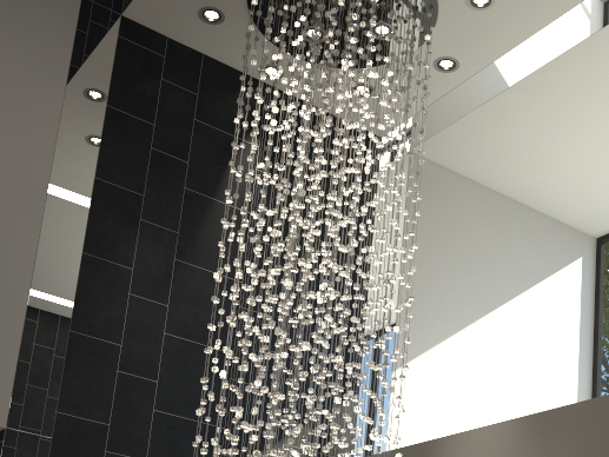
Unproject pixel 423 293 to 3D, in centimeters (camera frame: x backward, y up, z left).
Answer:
(-850, -54, -99)

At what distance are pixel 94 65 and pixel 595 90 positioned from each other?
12.0 feet

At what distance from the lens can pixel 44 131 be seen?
708 centimetres

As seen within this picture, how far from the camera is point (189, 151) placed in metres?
7.68

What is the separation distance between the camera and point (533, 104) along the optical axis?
322 inches

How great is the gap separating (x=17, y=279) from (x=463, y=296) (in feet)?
12.7

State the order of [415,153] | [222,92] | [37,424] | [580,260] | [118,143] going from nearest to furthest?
[37,424]
[118,143]
[222,92]
[415,153]
[580,260]

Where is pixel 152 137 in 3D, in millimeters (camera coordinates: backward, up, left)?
(-7546, 619, 1080)

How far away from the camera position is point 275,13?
7.55 metres

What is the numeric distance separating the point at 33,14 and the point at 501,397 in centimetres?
469

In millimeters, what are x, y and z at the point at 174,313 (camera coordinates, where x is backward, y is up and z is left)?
(-7148, -596, 906)

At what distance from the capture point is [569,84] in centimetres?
792

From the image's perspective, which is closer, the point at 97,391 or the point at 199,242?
the point at 97,391

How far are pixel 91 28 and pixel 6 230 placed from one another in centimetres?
168

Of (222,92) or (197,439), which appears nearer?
(197,439)

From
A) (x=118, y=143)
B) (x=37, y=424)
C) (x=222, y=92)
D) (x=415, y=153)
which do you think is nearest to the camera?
(x=37, y=424)

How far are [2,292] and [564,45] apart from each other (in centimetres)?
420

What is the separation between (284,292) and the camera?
7.12m

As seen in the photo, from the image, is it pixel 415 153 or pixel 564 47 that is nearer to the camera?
pixel 564 47

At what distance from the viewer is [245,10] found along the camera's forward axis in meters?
7.56

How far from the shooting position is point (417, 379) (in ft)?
26.8

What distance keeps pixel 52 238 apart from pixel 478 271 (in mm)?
3822

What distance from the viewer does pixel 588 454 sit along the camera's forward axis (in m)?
6.01
